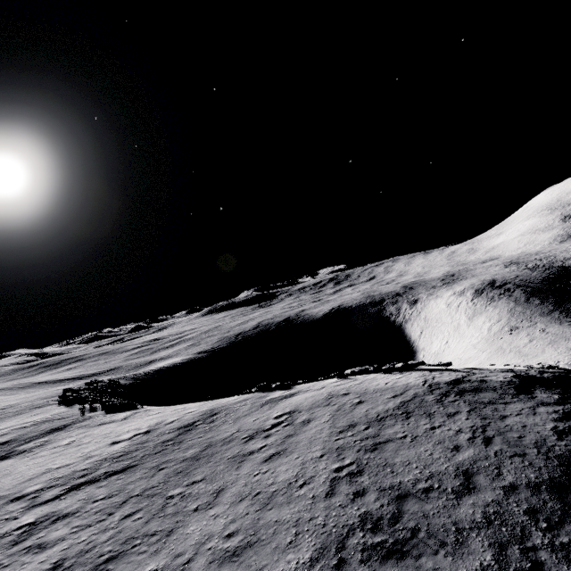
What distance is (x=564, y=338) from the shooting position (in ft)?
147

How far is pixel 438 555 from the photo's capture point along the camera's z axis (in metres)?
6.61

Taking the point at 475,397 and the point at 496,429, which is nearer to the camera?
the point at 496,429

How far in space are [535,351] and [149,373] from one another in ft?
255

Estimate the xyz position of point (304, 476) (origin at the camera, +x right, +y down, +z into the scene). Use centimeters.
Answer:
(68, 675, 1007)

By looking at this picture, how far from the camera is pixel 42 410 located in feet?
107

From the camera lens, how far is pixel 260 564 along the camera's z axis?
7207mm

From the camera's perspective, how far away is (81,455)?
16.8 meters

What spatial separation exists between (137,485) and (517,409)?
16434mm

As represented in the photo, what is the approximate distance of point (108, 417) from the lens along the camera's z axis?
77.6 feet

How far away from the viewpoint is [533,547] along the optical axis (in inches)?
253

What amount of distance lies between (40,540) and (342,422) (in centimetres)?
1204

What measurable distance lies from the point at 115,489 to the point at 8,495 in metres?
6.77

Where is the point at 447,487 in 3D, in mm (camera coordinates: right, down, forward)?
(4795, 5983, 8453)

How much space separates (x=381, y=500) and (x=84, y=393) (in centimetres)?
4622

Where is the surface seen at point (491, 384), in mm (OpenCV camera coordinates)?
(10861, 5207, 15078)

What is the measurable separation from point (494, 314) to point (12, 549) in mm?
75088

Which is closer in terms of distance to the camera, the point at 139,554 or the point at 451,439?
the point at 139,554

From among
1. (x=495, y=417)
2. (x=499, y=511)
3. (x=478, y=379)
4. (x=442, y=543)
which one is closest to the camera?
(x=442, y=543)

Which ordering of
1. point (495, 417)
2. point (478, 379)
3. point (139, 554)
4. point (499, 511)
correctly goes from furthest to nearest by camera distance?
point (478, 379), point (495, 417), point (139, 554), point (499, 511)

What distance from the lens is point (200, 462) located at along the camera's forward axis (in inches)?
500

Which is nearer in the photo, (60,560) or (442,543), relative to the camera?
(442,543)

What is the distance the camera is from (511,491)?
26.1ft
